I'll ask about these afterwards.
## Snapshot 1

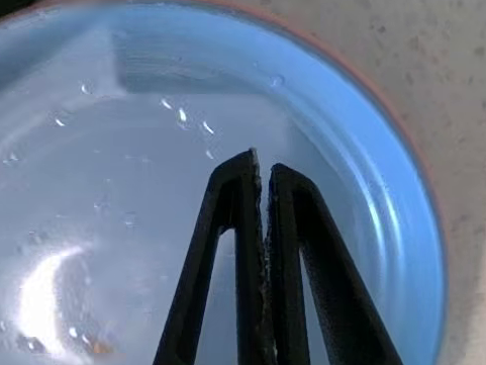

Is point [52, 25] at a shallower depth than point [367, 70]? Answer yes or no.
yes
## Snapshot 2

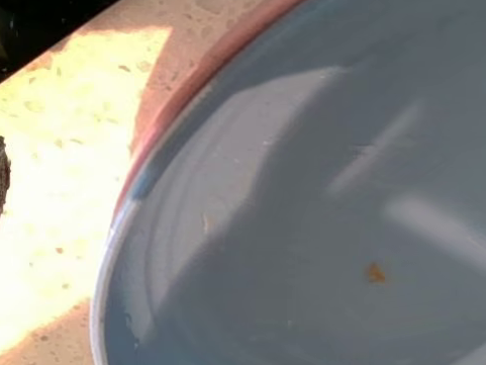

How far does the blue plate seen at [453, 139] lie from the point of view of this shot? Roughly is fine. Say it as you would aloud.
seven inches
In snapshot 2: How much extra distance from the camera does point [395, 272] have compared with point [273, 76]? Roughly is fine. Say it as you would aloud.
two inches
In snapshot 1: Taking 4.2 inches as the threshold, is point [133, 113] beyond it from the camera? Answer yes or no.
yes
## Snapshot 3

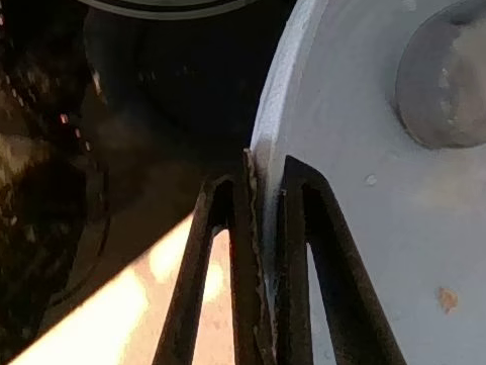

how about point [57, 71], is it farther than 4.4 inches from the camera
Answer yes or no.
yes
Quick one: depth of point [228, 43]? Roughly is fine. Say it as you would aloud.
twelve inches
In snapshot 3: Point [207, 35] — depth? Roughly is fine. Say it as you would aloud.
twelve inches
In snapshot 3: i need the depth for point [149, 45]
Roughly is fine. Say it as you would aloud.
eleven inches
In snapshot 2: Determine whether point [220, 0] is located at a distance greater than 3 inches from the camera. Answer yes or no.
yes
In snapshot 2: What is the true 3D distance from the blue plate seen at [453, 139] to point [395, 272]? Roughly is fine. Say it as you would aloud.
two inches
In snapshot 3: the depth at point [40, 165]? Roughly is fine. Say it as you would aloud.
twelve inches
